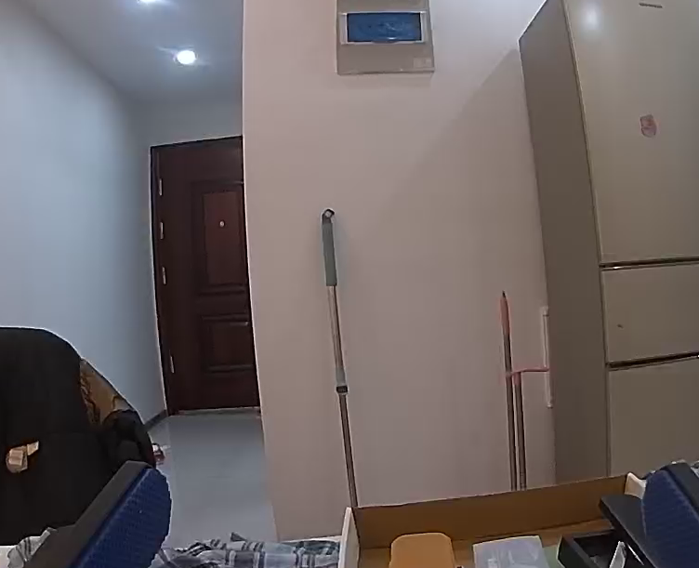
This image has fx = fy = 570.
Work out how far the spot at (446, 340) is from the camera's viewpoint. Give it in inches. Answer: It's 70.3 in away.
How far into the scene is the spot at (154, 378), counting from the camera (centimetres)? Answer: I'd estimate 429.5 cm.
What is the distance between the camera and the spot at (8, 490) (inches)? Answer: 47.6 in.
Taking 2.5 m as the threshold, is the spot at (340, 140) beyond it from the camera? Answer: Nope.
